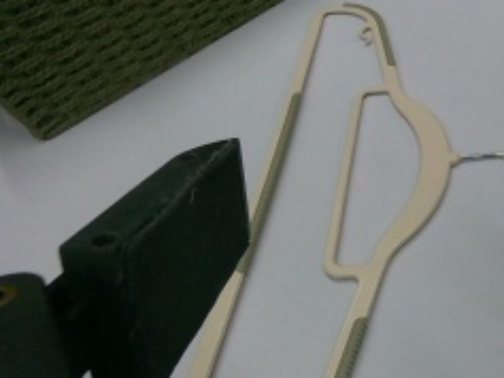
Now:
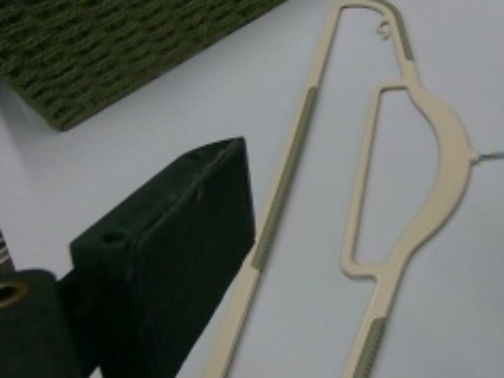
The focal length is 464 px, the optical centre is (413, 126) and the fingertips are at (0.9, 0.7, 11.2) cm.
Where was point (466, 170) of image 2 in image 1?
[446, 173]
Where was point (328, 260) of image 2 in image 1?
[311, 262]
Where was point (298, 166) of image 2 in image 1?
[282, 170]
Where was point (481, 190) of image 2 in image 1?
[462, 191]
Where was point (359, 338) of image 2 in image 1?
[341, 337]
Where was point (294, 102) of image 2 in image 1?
[278, 108]
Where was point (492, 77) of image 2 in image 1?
[472, 81]
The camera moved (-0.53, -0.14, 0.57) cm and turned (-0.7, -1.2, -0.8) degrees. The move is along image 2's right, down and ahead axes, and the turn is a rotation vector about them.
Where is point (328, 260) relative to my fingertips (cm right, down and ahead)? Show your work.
Match in image 1: (311, 262)
Lens distortion: small
With the camera's turn undone = (311, 262) rotated by (0.7, 1.2, 0.8) degrees = (320, 254)
Disparity in x = 320 - 328 = -8 px, too small to triangulate
Estimated depth ≈ 24.9 cm
Right of the camera = (x - centre x) · depth / focal length = (328 - 413) · 24.9 / 464 = -4.6 cm
Down from the camera = (y - centre y) · depth / focal length = (260 - 126) · 24.9 / 464 = 7.2 cm
Offset = (right, down, depth) - fingertips = (-4.6, 7.2, 24.9) - (0.9, 0.7, 11.2) = (-5.5, 6.5, 13.7) cm
Between the fingers? no
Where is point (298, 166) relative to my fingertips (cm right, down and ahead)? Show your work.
Match in image 1: (282, 170)
Lens distortion: small
With the camera's turn undone = (282, 170) rotated by (0.7, 1.2, 0.8) degrees = (292, 162)
Disparity in x = 292 - 298 = -6 px, too small to triangulate
Estimated depth ≈ 30.2 cm
Right of the camera = (x - centre x) · depth / focal length = (298 - 413) · 30.2 / 464 = -7.5 cm
Down from the camera = (y - centre y) · depth / focal length = (166 - 126) · 30.2 / 464 = 2.6 cm
Offset = (right, down, depth) - fingertips = (-7.5, 2.6, 30.2) - (0.9, 0.7, 11.2) = (-8.4, 1.9, 19.0) cm
Between the fingers? no
